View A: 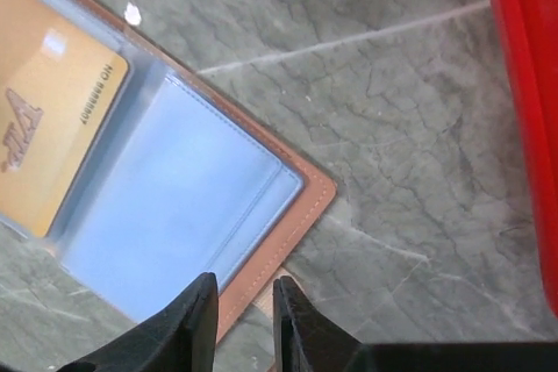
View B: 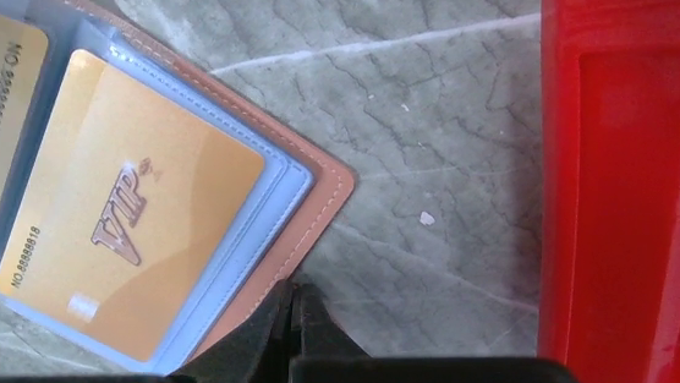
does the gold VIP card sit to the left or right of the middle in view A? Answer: left
